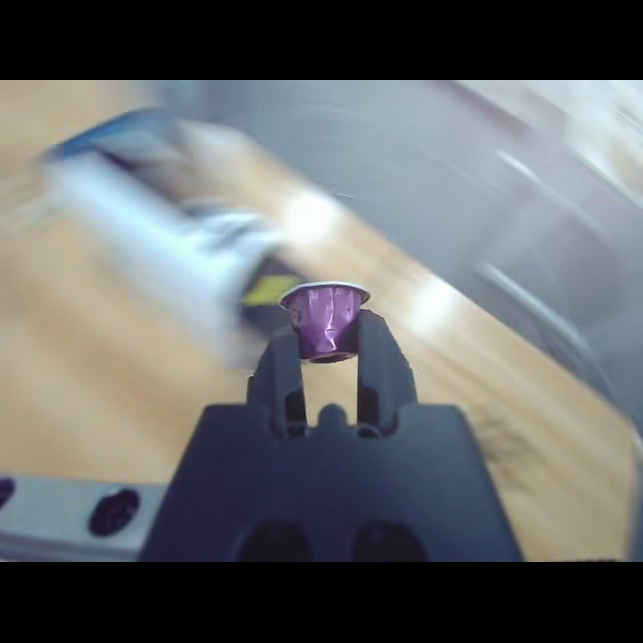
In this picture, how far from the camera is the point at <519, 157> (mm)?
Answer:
2515
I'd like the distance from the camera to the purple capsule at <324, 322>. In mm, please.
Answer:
113
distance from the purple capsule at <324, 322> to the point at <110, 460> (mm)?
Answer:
387
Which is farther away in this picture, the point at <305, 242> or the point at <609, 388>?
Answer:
point at <609, 388>
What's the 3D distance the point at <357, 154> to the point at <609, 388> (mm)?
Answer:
2093
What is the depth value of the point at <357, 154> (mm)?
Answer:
2011
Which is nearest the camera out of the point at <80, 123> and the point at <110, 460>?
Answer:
point at <110, 460>
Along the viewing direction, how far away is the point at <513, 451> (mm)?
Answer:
495
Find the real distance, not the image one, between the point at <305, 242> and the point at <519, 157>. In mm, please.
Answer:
2882
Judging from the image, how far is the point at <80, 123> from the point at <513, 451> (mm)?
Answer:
1021
